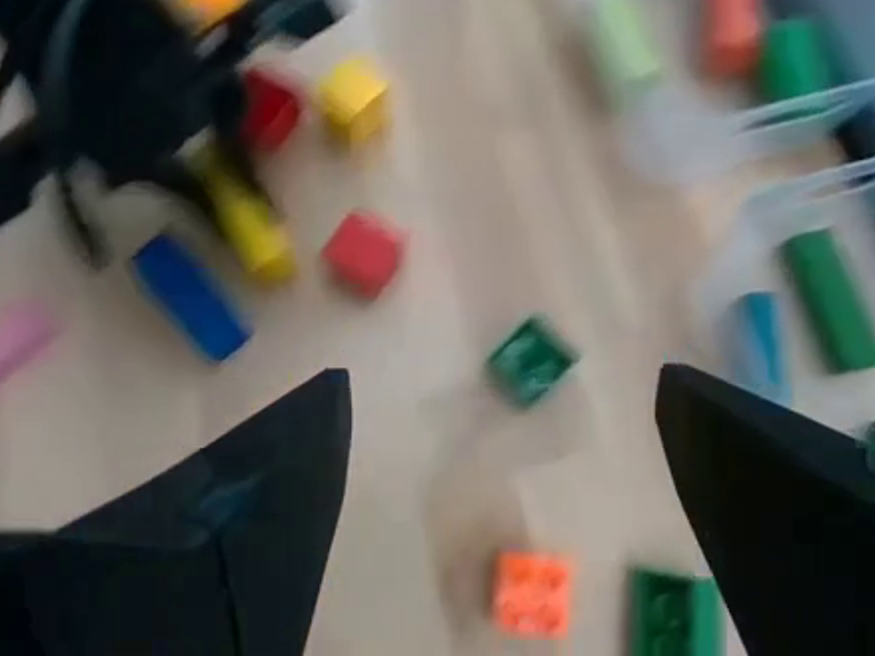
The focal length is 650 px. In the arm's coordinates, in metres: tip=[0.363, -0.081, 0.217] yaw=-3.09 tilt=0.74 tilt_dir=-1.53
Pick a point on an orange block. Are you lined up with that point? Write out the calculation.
Orange block: pixel (530, 591)
Going straight down, the gripper lands at: (451, 502)
Error right in the image ≈ 0.033 m
Error up in the image ≈ -0.038 m
Image right, in the arm's axes = (cos(yaw), sin(yaw)) = (cos(-3.09), sin(-3.09)) = (-0.999, -0.052)
Image up, in the arm's axes = (-sin(yaw), cos(yaw)) = (0.052, -0.999)
Move = error right × image right + error up × image up = 0.033 × (-0.999, -0.052) + (-0.038) × (0.052, -0.999) = (-0.035, 0.036) m
Goal = tip + move = (0.363, -0.081) + (-0.035, 0.036) = (0.328, -0.045) m
Distance to move = √((-0.035)² + 0.036²) = 0.050 m
Lined up (within 0.02 m)? 0.050 ≥ 0.02, so no
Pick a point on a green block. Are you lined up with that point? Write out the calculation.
Green block: pixel (530, 361)
Going straight down, the gripper lands at: (451, 502)
Error right in the image ≈ 0.037 m
Error up in the image ≈ 0.065 m
Image right, in the arm's axes = (cos(yaw), sin(yaw)) = (cos(-3.09), sin(-3.09)) = (-0.999, -0.052)
Image up, in the arm's axes = (-sin(yaw), cos(yaw)) = (0.052, -0.999)
Move = error right × image right + error up × image up = 0.037 × (-0.999, -0.052) + 0.065 × (0.052, -0.999) = (-0.034, -0.067) m
Goal = tip + move = (0.363, -0.081) + (-0.034, -0.067) = (0.329, -0.148) m
Distance to move = √((-0.034)² + (-0.067)²) = 0.075 m
Lined up (within 0.02 m)? 0.075 ≥ 0.02, so no
